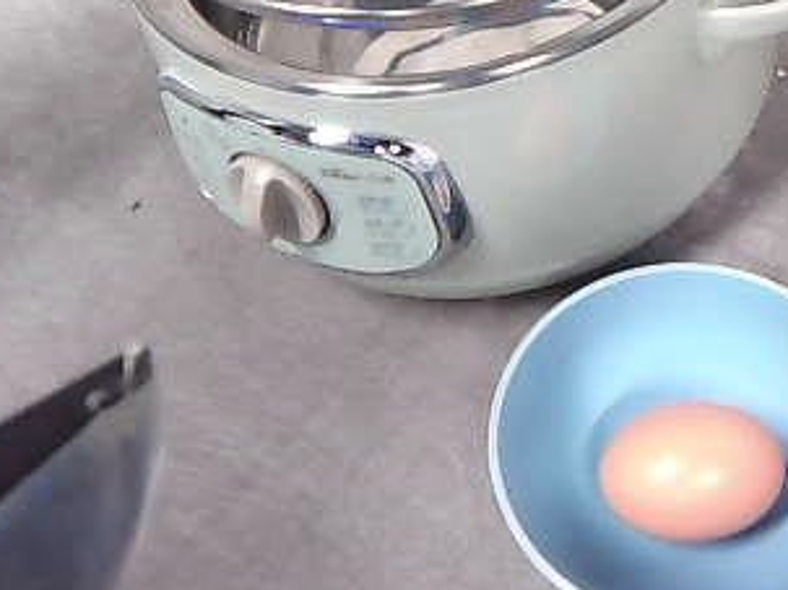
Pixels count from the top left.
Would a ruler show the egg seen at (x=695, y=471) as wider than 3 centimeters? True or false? true
